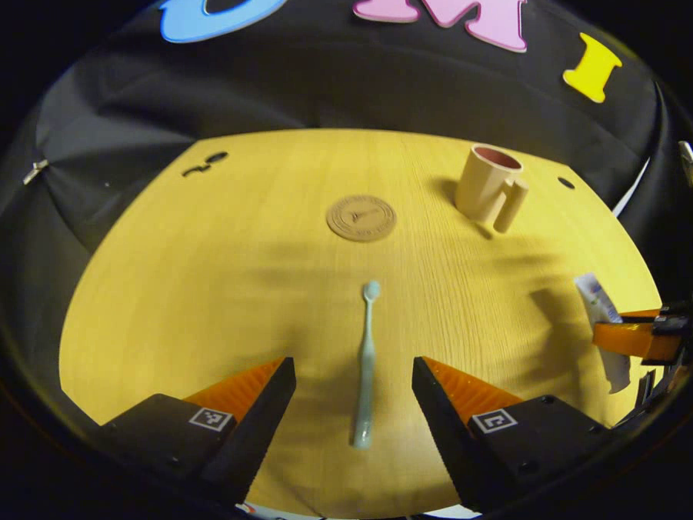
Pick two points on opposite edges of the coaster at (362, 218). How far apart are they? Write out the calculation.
True size ≈ 9.2 cm
Opposite edges: (325, 218), (396, 218)
Size in the image = 396 − 325 = 71 px
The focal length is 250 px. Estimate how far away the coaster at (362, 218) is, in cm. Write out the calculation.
Distance = focal length × true size ÷ size in the image = 250 × 9.2 ÷ 71 = 32.4 cm
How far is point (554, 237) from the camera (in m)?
0.31
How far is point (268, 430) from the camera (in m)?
0.08
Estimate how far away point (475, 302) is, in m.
0.24
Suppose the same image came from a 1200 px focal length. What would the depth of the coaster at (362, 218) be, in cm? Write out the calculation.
Distance = focal length × true size ÷ size in the image = 1200 × 9.2 ÷ 71 = 155.5 cm
